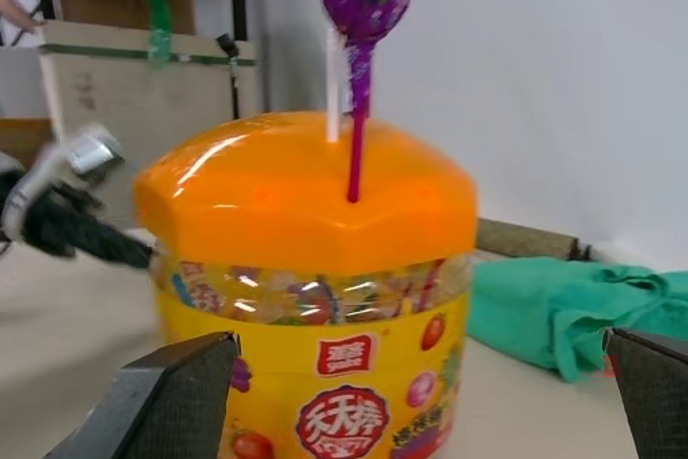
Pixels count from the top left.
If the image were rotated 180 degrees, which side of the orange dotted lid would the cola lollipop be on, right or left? Left
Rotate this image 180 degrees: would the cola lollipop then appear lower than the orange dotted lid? Yes
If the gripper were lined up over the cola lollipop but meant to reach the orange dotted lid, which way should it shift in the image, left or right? Left
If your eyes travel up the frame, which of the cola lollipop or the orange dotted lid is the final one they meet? The cola lollipop
